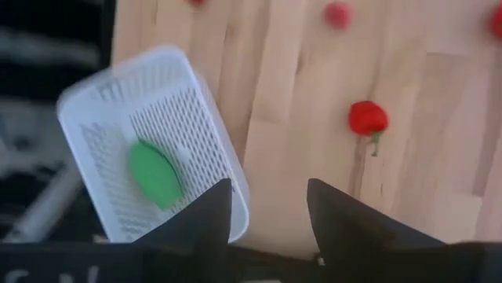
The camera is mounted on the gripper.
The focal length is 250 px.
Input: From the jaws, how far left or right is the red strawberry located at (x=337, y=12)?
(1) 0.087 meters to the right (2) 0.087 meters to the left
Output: 1
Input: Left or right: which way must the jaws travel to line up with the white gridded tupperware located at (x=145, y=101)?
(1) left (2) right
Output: 1
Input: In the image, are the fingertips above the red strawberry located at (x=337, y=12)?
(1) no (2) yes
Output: 1
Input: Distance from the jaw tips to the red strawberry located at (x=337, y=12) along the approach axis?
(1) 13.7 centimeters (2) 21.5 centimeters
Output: 2
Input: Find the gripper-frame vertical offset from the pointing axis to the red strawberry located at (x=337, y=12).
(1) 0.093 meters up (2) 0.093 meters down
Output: 1
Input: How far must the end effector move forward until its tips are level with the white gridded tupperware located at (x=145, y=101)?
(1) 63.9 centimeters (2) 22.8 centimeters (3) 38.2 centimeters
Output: 2
